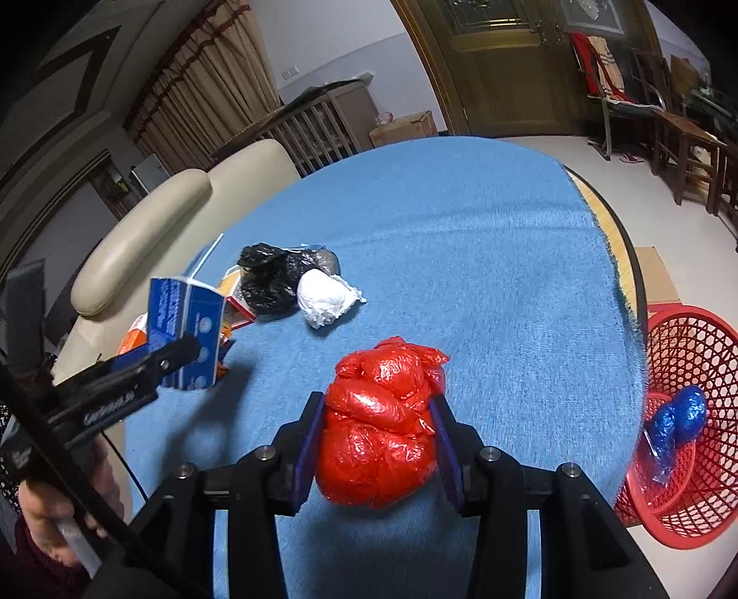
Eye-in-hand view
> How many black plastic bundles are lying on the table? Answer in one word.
One
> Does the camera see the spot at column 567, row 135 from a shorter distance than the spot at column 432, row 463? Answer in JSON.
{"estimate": false}
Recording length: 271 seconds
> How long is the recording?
271 seconds
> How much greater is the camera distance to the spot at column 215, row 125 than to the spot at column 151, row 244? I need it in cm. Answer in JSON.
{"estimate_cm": 181.9}
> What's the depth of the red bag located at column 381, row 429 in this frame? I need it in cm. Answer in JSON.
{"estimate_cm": 10.8}
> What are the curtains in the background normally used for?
They are used to cover a window and block light or give privacy.
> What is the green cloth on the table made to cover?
The cloth is blue, not green, and it covers the tabletop.
